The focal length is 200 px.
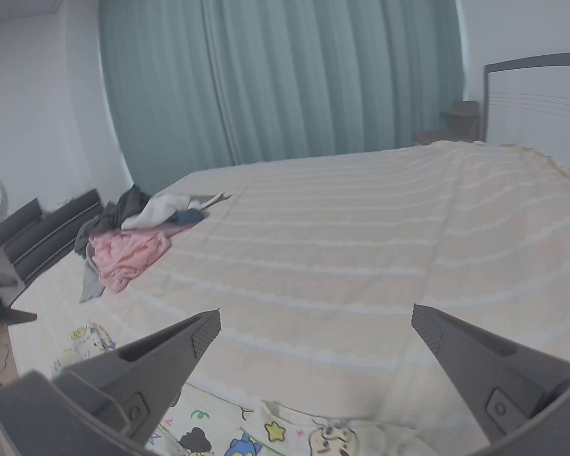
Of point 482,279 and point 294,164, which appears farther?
point 294,164

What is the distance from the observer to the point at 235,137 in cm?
151.4

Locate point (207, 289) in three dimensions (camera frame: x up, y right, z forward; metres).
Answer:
(-0.120, -0.151, 0.385)

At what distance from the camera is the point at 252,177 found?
100.1 centimetres

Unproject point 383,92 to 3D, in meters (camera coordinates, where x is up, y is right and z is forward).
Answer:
(0.862, 0.616, 1.042)

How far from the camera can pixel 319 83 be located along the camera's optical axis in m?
1.134

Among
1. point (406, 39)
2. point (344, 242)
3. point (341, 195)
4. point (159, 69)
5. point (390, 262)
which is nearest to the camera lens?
point (390, 262)

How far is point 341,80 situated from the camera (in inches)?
42.52

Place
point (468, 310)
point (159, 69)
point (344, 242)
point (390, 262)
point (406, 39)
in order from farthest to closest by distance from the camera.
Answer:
point (159, 69), point (406, 39), point (344, 242), point (390, 262), point (468, 310)

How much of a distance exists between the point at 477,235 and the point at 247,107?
155.9 cm

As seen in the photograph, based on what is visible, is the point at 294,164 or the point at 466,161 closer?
the point at 466,161

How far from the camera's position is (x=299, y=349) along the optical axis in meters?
0.248

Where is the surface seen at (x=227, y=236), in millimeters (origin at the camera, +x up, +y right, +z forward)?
(-23, -155, 552)

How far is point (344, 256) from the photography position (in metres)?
0.376

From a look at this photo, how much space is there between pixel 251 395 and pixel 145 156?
2.467 metres

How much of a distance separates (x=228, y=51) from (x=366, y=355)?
5.885 feet

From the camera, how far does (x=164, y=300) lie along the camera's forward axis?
37.9 cm

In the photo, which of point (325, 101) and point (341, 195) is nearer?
point (341, 195)

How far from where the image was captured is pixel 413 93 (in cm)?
102.4

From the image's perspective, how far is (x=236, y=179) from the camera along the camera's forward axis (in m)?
1.041

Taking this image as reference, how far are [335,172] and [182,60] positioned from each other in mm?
1605

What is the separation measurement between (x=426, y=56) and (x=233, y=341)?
1679 mm

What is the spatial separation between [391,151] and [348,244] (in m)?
0.779
